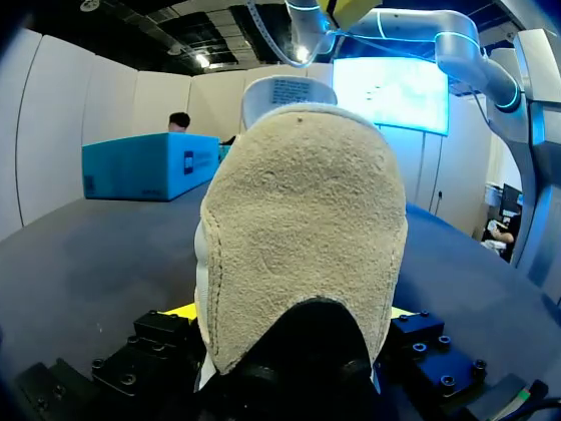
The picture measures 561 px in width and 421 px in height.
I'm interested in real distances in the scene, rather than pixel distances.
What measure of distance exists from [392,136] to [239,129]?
1731 mm

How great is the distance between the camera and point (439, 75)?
1.047m

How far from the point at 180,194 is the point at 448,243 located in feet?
1.837

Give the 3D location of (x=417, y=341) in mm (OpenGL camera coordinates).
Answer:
(52, -50, -57)

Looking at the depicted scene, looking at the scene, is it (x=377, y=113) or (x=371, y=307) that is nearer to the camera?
(x=371, y=307)

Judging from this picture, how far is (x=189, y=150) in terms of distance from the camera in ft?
1.546

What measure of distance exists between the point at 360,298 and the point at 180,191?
46.7cm

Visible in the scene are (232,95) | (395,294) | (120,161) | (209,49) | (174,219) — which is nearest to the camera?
(395,294)

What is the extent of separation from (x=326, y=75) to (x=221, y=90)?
1.286 meters

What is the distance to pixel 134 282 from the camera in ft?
0.488

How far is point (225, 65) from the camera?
13.263ft

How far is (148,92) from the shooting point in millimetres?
1885

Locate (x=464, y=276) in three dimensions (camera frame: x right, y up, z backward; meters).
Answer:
(0.230, -0.079, -0.181)

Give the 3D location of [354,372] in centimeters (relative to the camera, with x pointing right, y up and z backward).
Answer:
(2.1, -4.6, -4.5)

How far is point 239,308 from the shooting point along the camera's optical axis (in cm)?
5.4

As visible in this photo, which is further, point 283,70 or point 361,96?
point 283,70

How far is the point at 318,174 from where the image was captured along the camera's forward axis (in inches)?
2.23

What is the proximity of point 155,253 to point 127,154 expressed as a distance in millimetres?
300

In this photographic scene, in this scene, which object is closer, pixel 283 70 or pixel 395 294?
pixel 395 294

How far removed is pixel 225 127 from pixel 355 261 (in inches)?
104.91

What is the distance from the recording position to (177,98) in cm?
225.7

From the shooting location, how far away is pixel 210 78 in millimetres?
2290

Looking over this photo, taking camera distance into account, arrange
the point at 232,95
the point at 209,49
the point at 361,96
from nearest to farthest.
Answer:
the point at 361,96 < the point at 232,95 < the point at 209,49
